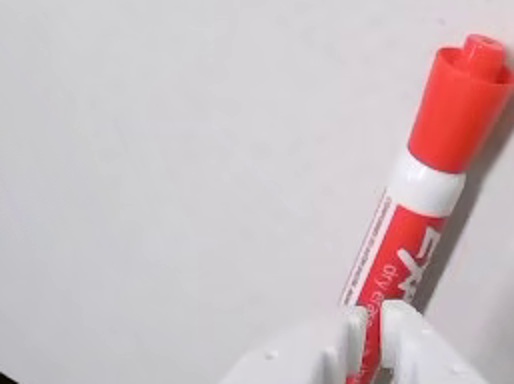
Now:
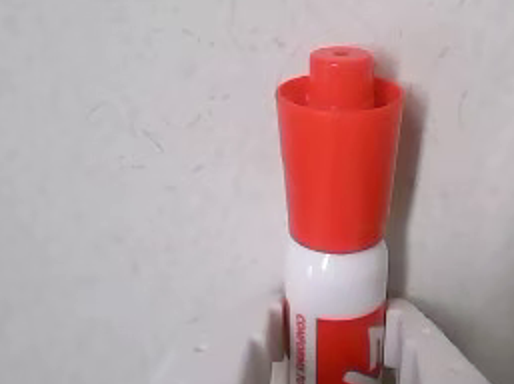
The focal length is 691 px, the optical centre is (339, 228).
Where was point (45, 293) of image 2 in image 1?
[227, 149]
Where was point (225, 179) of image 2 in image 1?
[375, 105]
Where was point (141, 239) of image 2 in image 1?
[305, 130]
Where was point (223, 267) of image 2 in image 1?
[353, 167]
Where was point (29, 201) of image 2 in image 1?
[241, 82]
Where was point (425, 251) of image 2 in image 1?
[495, 197]
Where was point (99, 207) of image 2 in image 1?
[285, 100]
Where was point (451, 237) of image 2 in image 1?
out of view
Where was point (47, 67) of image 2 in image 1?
out of view
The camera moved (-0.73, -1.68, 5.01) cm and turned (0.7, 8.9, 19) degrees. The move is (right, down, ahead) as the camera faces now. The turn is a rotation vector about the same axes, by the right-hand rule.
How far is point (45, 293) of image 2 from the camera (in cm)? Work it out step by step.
In image 1: (227, 149)
Lens distortion: small
With the camera's turn undone = (227, 149) rotated by (-0.7, -8.9, -19) degrees = (96, 215)
Parallax in y = 215 - 293 = -78 px
Pixels from centre = 215 - 228 = -13 px
Depth = (focal length × move down - pixels from centre × move ahead) / parallax = (691 × (-1.68) - (-13) × 5.01) / (-78) = (-1160.88 - (-65.13)) / (-78) = -1095.75 / (-78) = 14.0 cm
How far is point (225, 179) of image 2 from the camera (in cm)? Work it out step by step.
In image 1: (375, 105)
Lens distortion: small
With the camera's turn undone = (375, 105) rotated by (-0.7, -8.9, -19) degrees = (228, 125)
Parallax in y = 125 - 179 = -54 px
Pixels from centre = 125 - 228 = -103 px
Depth = (focal length × move down - pixels from centre × move ahead) / parallax = (691 × (-1.68) - (-103) × 5.01) / (-54) = (-1160.88 - (-516.03)) / (-54) = -644.85 / (-54) = 11.9 cm
